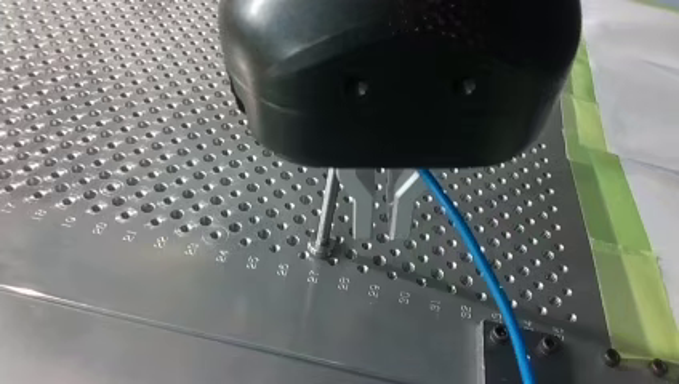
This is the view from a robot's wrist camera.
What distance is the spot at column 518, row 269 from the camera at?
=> Around 34.2 centimetres.
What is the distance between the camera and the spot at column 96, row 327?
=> Around 26.8 centimetres.
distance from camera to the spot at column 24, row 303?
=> Around 27.0 centimetres.
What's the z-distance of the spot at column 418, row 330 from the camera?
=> Around 29.6 centimetres.
